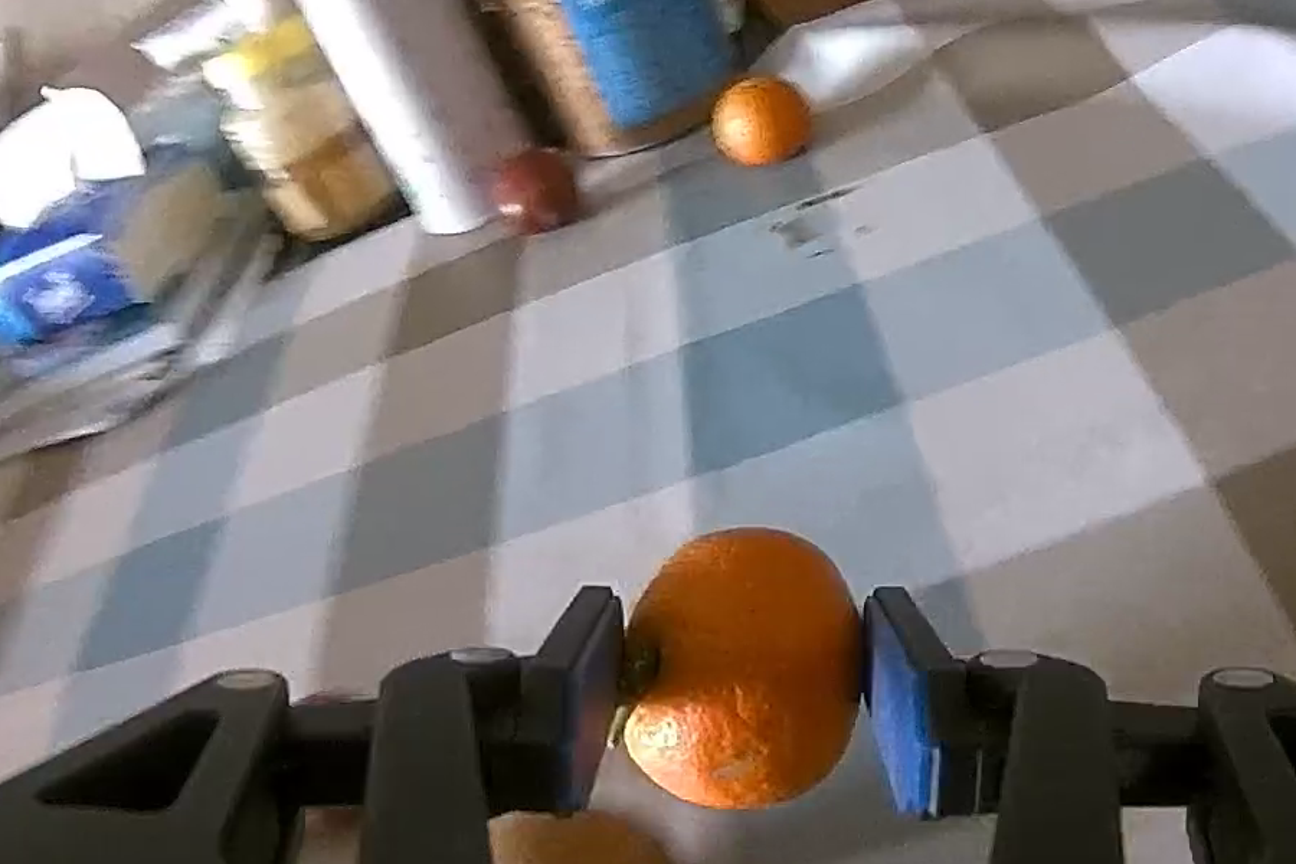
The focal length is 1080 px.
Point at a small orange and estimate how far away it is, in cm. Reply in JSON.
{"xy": [739, 641], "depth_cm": 12.5}
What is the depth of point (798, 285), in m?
0.363
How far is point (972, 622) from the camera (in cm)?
23.7
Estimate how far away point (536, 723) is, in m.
0.090
